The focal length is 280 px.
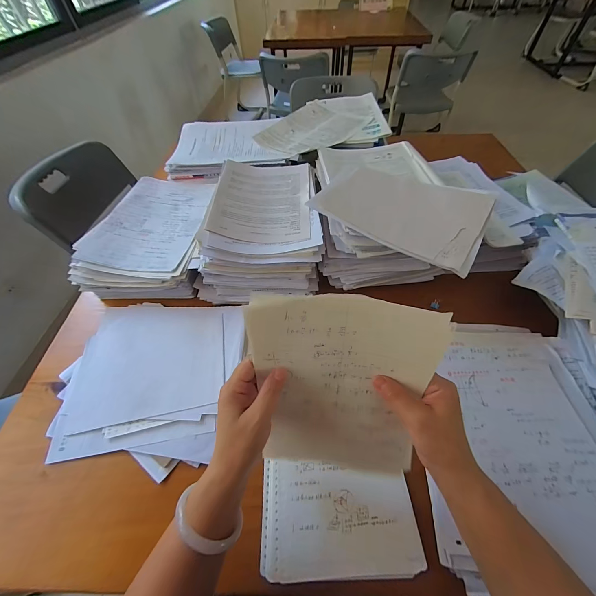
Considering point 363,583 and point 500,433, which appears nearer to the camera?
point 363,583

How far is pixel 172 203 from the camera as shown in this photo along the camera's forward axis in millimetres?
666

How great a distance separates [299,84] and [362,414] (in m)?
1.67

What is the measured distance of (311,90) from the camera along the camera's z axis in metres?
1.46

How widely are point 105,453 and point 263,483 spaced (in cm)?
25.1

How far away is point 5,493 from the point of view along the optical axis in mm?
402

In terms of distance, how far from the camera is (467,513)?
26.5cm

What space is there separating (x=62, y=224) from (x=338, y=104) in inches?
43.77

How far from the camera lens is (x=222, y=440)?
0.908 feet

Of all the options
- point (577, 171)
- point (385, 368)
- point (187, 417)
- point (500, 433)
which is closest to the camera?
point (385, 368)

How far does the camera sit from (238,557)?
0.35 m

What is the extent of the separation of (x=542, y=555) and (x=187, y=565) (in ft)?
1.04

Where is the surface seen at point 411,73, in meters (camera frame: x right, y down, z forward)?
(0.806, -1.600, 1.962)

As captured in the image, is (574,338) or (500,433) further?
(574,338)

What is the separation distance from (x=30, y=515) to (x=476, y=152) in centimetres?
147.8

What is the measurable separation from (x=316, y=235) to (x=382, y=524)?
446 millimetres

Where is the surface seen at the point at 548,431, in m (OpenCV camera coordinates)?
(0.351, 0.187, 0.386)

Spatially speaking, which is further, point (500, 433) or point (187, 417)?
point (187, 417)

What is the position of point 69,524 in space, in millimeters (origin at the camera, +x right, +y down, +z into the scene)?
(-317, 315, 383)

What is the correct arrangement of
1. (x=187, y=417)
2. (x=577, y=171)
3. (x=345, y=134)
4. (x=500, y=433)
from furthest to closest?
(x=577, y=171) → (x=345, y=134) → (x=187, y=417) → (x=500, y=433)

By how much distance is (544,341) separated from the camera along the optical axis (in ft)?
1.57

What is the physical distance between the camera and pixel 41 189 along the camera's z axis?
0.98m

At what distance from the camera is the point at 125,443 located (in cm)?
43.2
